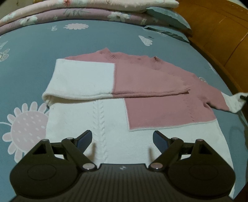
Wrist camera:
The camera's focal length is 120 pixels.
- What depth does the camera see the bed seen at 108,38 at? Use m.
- Maybe 0.446 m.
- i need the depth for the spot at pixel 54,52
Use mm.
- Roughly 318 mm from the viewpoint.
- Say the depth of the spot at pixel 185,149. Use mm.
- 89 mm from the camera.
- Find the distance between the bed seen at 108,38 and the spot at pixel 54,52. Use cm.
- Straight line: 24.2 cm.
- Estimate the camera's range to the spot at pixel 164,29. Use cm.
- Its depth is about 75.0 cm.
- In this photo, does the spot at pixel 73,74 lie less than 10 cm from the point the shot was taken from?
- No.
